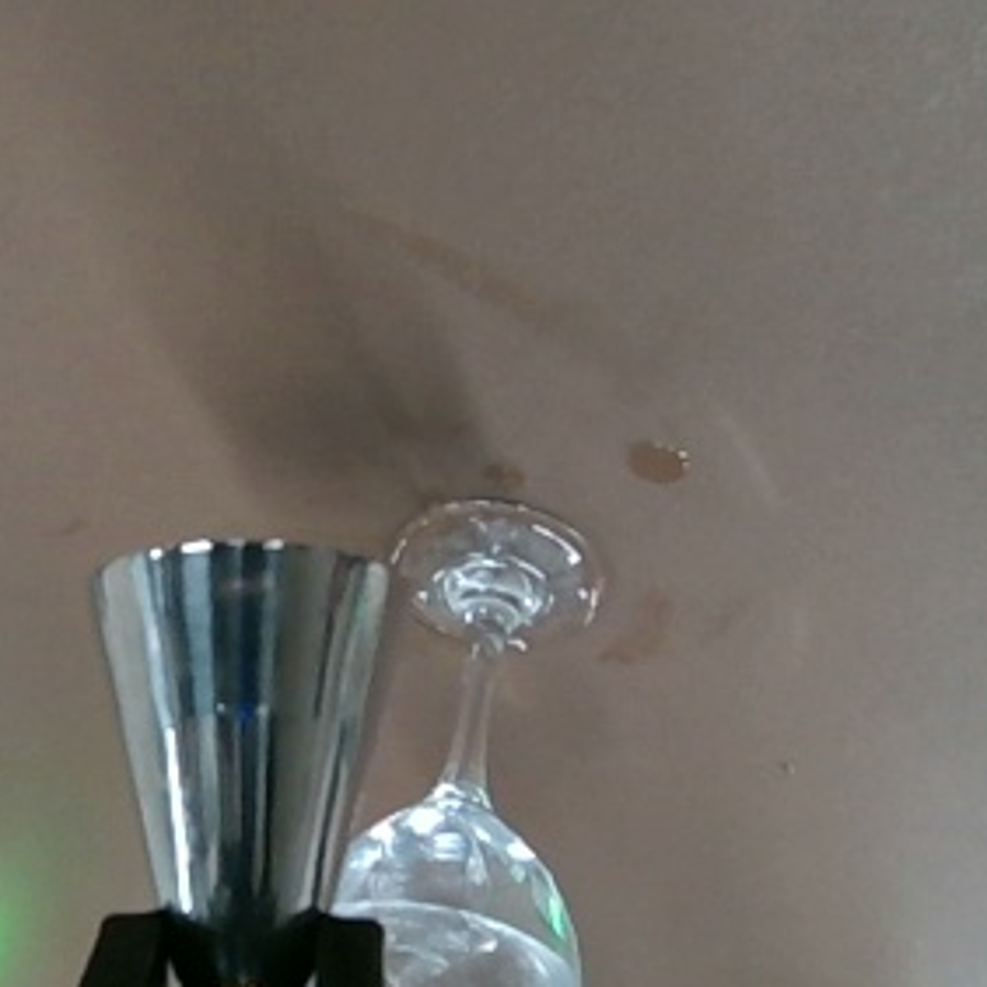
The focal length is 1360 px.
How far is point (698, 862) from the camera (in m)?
0.544
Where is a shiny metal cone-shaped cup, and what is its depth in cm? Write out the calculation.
Position in the image: (246, 645)
Edges: (241, 544), (241, 981)
Size in pixels = 981 - 544 = 437 px
Real size ~ 4.8 cm
Distance = focal length * real size / size in pixels = 1360 * 4.8 / 437 = 14.9 cm
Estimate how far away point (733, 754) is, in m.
0.485
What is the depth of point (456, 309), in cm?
36.4
